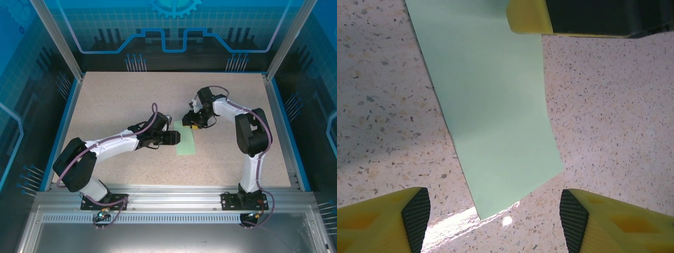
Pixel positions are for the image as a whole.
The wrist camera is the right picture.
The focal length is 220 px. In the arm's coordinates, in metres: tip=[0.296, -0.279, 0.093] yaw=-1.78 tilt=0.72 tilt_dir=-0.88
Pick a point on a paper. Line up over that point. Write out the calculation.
Paper: pixel (486, 94)
Spot straight below the gripper: (443, 169)
Error right in the picture ≈ 0.035 m
Error up in the picture ≈ 0.058 m
Picture right, in the arm's axes = (cos(yaw), sin(yaw)) = (cos(-1.78), sin(-1.78)) = (-0.208, -0.978)
Picture up, in the arm's axes = (-sin(yaw), cos(yaw)) = (0.978, -0.208)
Move = error right × picture right + error up × picture up = 0.035 × (-0.208, -0.978) + 0.058 × (0.978, -0.208) = (0.049, -0.046) m
Goal = tip + move = (0.296, -0.279) + (0.049, -0.046) = (0.345, -0.325) m
Distance to move = √(0.049² + (-0.046)²) = 0.067 m
Lined up to begin with (within 0.02 m)? 0.067 ≥ 0.02, so no
